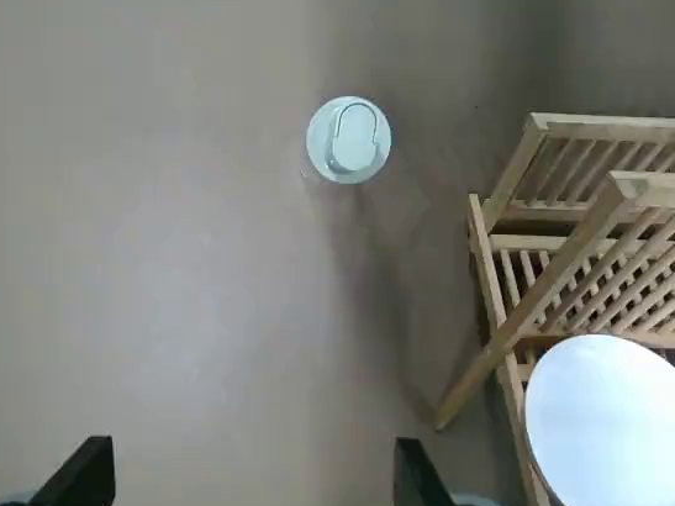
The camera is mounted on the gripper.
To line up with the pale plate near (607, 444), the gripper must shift right.
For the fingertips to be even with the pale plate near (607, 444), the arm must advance 263 mm.
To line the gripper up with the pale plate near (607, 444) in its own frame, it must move 122 mm down.
